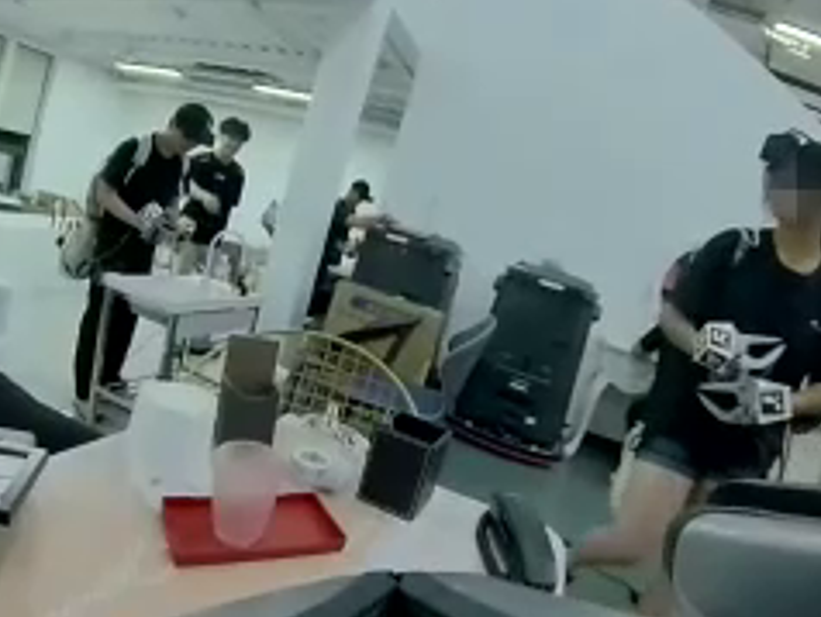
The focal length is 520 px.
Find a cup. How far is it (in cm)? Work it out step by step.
Position in the image: (243, 470)
Edge pixels: (244, 442), (244, 546)
Size in pixels = 546 - 442 = 104 px
Actual size ≈ 11.2 cm
Distance from the camera = focal length · actual size / size in pixels = 520 · 11.2 / 104 = 56.0 cm
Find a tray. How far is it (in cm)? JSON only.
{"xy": [298, 525], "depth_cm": 58.8}
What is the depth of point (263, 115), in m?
5.14
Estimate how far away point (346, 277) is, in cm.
293.6
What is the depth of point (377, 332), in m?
2.37
